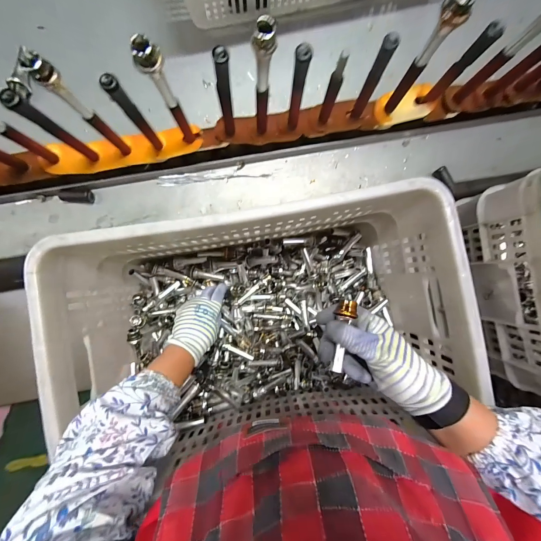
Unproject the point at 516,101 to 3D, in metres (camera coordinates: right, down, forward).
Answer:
(0.408, -0.281, 0.444)

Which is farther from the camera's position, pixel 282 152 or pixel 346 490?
pixel 282 152

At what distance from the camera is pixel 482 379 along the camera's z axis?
33.0 centimetres

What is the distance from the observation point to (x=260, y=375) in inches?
19.08

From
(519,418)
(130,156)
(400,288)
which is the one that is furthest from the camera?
(400,288)

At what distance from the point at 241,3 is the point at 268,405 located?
0.67m

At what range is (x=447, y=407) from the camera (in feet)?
0.90

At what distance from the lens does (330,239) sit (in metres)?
0.56

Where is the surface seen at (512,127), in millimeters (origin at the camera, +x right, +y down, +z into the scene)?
(505, -299, 558)

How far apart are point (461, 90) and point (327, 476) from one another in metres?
0.55

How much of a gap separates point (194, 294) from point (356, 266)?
0.34 metres

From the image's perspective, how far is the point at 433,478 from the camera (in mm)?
210

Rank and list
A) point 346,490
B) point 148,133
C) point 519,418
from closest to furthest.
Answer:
1. point 346,490
2. point 519,418
3. point 148,133

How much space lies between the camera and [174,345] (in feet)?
1.40

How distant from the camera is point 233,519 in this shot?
18.2 cm

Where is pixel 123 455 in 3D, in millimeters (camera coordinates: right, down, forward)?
(-159, 200, 289)

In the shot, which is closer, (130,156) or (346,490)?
(346,490)

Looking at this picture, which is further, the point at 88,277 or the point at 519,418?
the point at 88,277

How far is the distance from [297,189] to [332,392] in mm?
373

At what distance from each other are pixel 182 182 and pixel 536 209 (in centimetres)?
51.0

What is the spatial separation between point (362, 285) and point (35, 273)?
532 mm

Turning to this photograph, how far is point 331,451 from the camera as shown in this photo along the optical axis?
0.20 m

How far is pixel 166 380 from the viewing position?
1.233 feet
